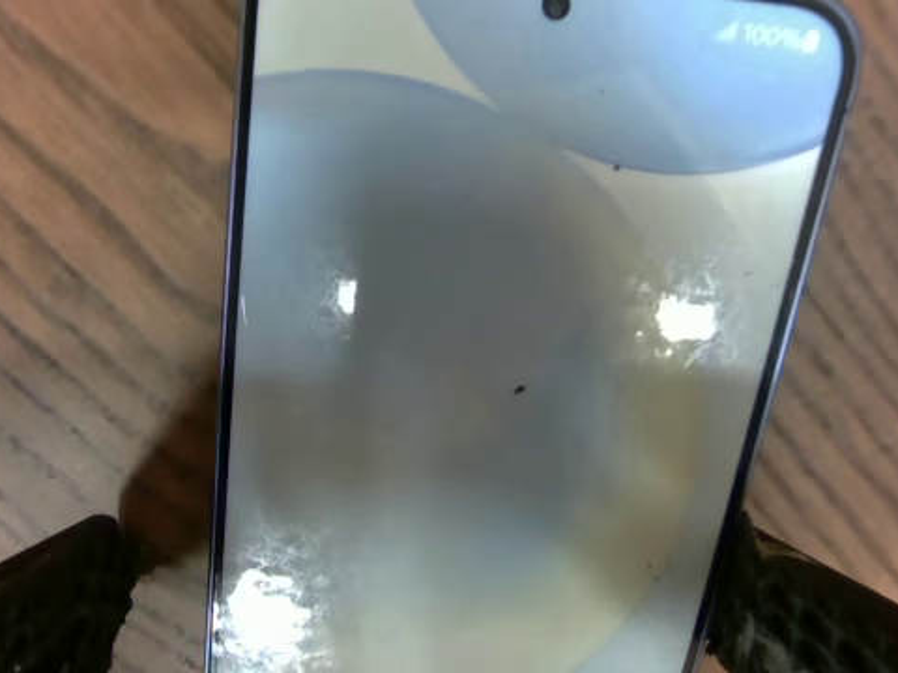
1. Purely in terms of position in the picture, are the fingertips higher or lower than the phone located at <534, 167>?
In the picture, the fingertips appear lower than the phone located at <534, 167>.
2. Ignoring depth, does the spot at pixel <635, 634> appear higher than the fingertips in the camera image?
No.
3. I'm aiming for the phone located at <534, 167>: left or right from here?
Easy: right.
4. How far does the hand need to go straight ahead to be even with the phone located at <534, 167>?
The phone located at <534, 167> is 1.1 cm ahead.
